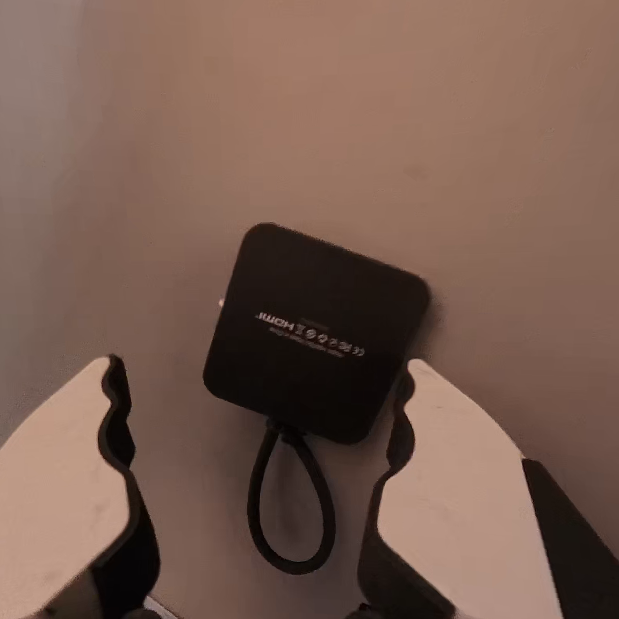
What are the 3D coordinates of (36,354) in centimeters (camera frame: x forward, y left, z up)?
(20.9, 14.2, -2.5)

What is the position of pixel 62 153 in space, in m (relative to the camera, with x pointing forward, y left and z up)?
(0.196, 0.111, 0.066)

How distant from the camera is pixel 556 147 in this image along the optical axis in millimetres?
140

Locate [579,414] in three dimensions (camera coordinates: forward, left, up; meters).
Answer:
(0.137, -0.081, -0.034)

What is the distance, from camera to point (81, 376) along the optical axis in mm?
106

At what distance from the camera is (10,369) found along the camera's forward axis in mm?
215

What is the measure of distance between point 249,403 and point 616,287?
4.48 inches

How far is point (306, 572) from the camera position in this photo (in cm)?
15.1

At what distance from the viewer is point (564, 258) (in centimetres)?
13.9

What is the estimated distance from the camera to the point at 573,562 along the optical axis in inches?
2.61

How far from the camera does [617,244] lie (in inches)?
5.31

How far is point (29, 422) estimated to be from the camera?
8.8 centimetres

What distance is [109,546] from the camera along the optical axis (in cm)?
6.0

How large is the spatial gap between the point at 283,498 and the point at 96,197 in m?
0.152

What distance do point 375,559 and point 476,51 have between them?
0.464 feet

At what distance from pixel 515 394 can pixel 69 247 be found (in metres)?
0.193
